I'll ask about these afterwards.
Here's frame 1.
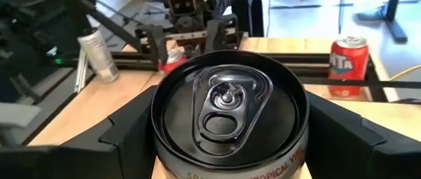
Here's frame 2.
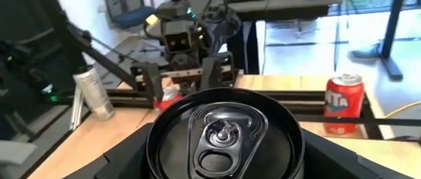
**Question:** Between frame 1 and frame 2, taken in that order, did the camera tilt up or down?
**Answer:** up

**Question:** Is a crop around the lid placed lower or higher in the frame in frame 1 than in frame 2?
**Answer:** higher

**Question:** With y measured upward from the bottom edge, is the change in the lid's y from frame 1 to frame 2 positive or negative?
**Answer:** negative

